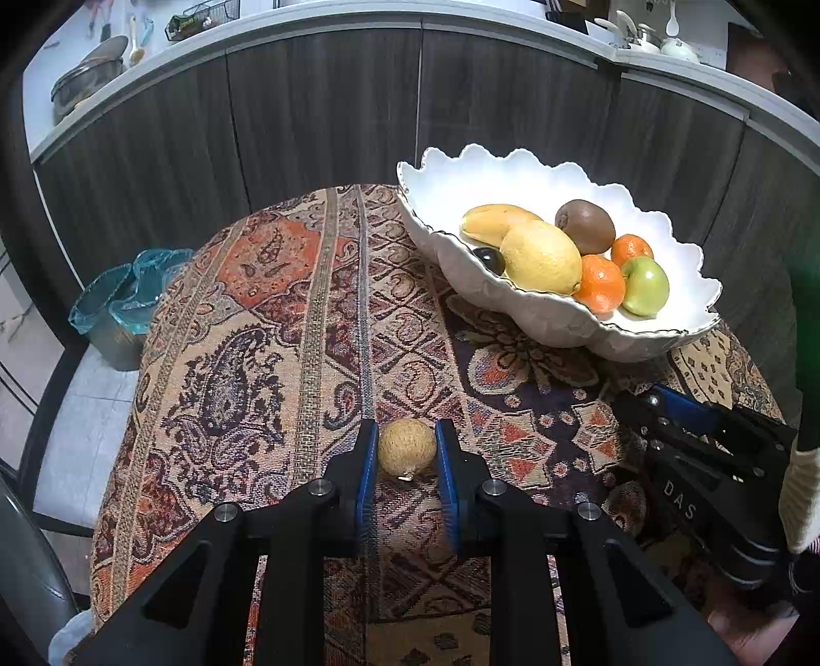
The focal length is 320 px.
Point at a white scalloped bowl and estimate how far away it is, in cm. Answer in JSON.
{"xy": [441, 204], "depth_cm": 26.2}
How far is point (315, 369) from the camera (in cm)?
17.5
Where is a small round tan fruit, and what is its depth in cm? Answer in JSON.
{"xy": [406, 446], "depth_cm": 10.7}
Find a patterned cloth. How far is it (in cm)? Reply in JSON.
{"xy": [257, 317], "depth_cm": 20.0}
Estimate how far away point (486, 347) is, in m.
0.192
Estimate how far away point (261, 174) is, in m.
0.584
